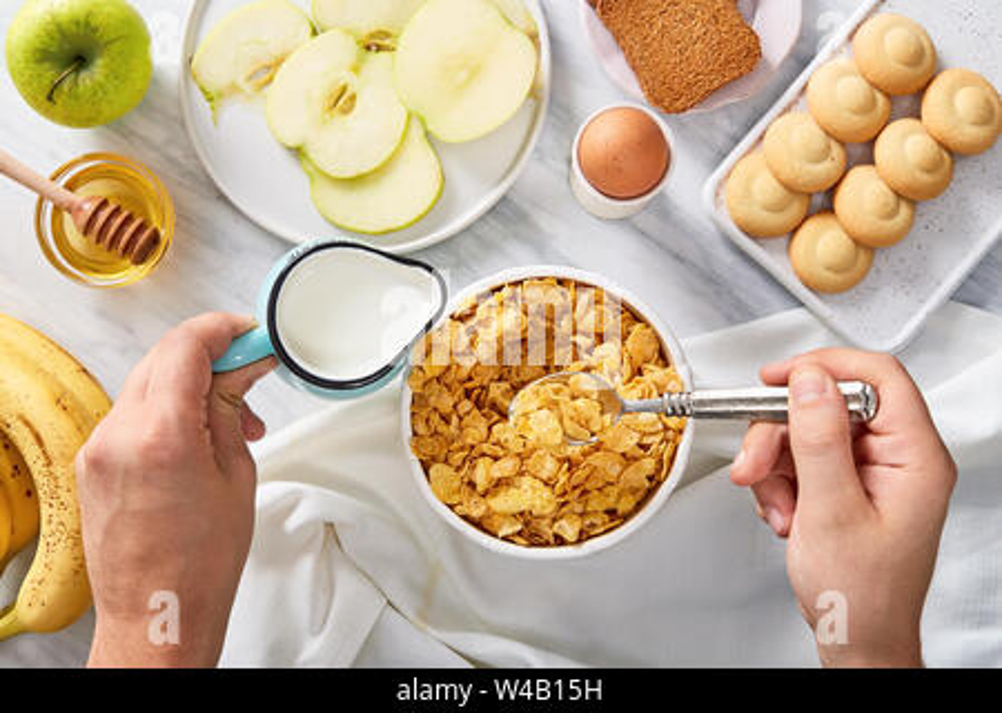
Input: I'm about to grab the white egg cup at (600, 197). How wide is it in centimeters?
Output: 4.9 cm
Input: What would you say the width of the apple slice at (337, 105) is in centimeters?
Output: 7.1 cm
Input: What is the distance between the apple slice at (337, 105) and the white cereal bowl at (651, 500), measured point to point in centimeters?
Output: 25.1 cm
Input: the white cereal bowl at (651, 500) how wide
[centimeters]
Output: 13.6 cm
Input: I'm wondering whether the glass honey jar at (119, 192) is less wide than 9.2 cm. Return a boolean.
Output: True
